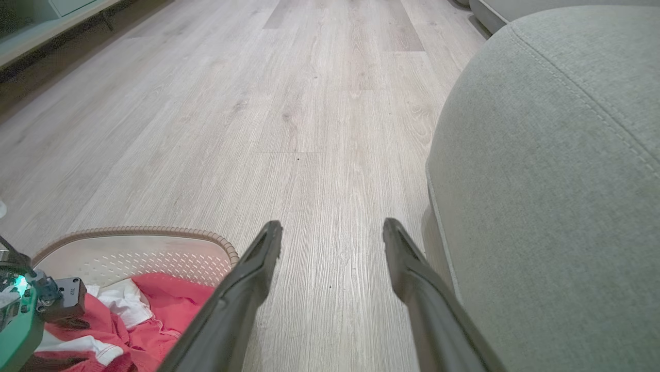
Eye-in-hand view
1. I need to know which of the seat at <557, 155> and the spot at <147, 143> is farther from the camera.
Probably the spot at <147, 143>.
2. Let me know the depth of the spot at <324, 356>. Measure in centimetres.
The spot at <324, 356> sits about 37.7 cm away.
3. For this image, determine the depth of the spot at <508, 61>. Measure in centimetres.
Depth: 25.6 cm.
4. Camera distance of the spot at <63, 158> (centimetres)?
Roughly 71.2 cm from the viewpoint.
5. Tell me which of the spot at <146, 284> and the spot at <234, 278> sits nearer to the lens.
The nearer one is the spot at <234, 278>.
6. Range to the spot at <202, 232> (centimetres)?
Its depth is about 34.2 cm.
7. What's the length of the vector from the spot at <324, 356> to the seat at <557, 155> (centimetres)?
roughly 37.8 cm
